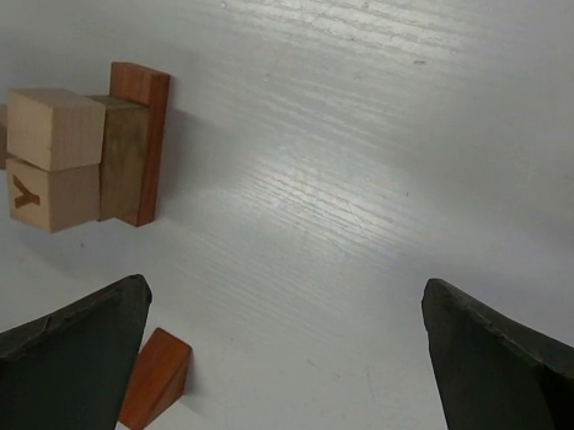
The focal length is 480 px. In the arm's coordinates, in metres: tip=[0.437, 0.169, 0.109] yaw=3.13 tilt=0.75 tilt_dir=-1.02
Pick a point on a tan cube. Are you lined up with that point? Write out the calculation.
Tan cube: pixel (54, 124)
Going straight down, the gripper lands at: (380, 220)
Offset right in the image: about -0.124 m
Offset up in the image: about 0.047 m
Image right, in the arm's axes = (cos(yaw), sin(yaw)) = (cos(3.13), sin(3.13)) = (-1.000, 0.012)
Image up, in the arm's axes = (-sin(yaw), cos(yaw)) = (-0.012, -1.000)
Move = offset right * image right + offset up * image up = -0.124 * (-1.000, 0.012) + 0.047 * (-0.012, -1.000) = (0.123, -0.048) m
Target = tip + move = (0.437, 0.169) + (0.123, -0.048) = (0.560, 0.121) m
Distance to move = sqrt(0.123^2 + (-0.048)^2) = 0.132 m
Lined up (within 0.02 m)? 0.132 >= 0.02, so no
